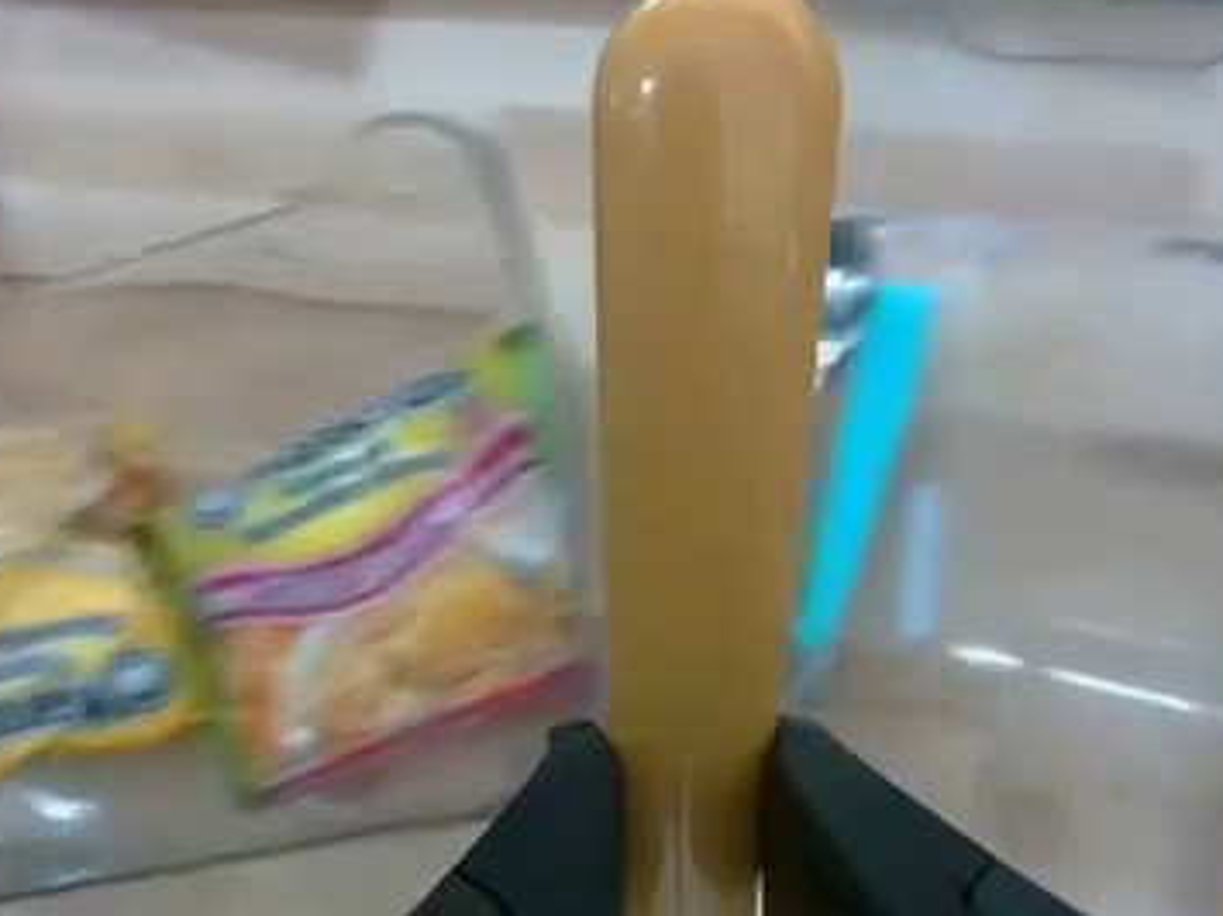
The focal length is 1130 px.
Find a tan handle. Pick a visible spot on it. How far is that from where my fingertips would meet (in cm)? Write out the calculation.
Where the fingertips would meet: at (713, 787), depth ≈ 10.9 cm
Tan handle: at (721, 70), depth ≈ 8.0 cm
Ahead = object depth − fingertip depth = 8.0 − 10.9 = -2.9 cm
Right of the fingertips ≈ -0.2 cm
Down from the fingertips ≈ -5.6 cm
Total distance = √(ahead² + right² + down²) = √((-2.9)² + (-0.2)² + (-5.6)²) = 6.3 cm
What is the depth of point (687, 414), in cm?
8.9
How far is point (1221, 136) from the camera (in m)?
0.326
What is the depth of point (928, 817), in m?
0.083
